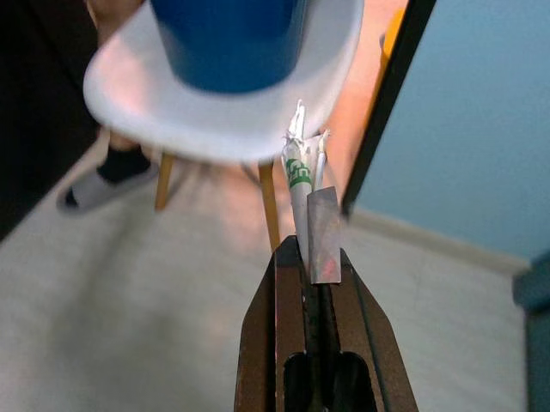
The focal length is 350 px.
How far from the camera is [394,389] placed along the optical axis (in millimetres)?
61

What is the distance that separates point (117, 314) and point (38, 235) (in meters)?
0.31

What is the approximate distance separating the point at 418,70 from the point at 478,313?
2.014ft

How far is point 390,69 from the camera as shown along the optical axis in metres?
0.66

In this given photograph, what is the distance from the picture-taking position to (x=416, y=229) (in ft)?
3.15

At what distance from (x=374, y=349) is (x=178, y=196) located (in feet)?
3.24

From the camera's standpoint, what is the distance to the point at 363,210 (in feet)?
3.26

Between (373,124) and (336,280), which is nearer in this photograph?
(336,280)

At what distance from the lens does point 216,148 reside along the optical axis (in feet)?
1.85

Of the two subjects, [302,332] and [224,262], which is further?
[224,262]

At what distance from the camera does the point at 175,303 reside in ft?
2.77

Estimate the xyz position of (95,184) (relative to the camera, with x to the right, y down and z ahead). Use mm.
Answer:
(-499, -44, 962)

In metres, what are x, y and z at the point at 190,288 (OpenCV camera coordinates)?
(-0.214, 0.219, 0.868)

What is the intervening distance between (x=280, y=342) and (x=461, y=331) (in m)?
0.94

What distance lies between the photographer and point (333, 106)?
23.79 inches

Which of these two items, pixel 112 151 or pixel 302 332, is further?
pixel 112 151

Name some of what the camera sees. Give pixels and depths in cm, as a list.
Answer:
- crumpled wrapper [305, 185]: 10.2 cm

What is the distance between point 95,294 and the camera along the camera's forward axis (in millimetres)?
847
